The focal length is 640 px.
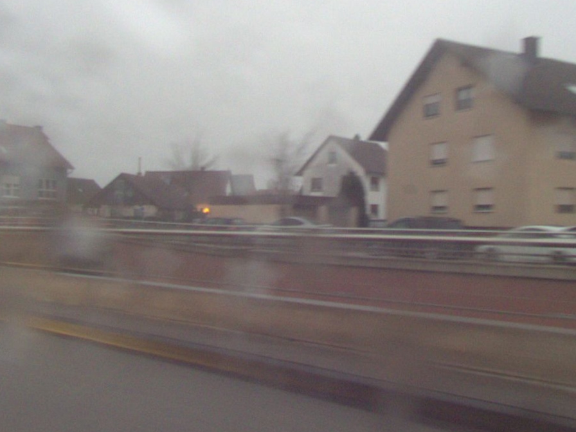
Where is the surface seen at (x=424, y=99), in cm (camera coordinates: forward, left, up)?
(3767, -808, 668)

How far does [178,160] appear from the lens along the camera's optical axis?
1121 inches

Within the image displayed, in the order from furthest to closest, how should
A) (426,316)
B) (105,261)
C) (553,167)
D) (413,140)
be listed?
(413,140)
(553,167)
(426,316)
(105,261)

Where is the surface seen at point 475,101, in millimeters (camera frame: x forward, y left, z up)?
(33661, -9908, 5902)

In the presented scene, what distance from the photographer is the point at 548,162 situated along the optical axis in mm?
31069

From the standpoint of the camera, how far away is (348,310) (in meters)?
16.2

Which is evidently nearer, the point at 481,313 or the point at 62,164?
the point at 481,313

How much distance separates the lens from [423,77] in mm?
37402

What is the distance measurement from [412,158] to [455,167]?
3.93 metres

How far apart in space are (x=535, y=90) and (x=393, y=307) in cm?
2153

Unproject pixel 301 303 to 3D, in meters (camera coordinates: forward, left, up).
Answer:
(17.12, -0.36, -2.25)

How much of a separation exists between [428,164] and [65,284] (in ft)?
99.9

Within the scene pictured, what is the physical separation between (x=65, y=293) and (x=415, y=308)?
28.0 feet

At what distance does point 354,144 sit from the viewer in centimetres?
6872

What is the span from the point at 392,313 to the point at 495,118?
2013 cm

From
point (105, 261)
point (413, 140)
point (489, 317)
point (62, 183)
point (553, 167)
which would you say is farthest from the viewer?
point (62, 183)

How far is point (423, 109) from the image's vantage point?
3775cm

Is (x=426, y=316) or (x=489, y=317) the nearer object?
(x=489, y=317)

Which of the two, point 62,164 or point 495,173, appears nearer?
point 495,173

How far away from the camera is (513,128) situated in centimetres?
3134

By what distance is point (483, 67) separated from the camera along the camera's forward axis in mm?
33509

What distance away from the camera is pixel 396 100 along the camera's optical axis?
38.7 meters

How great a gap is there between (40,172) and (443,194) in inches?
1745
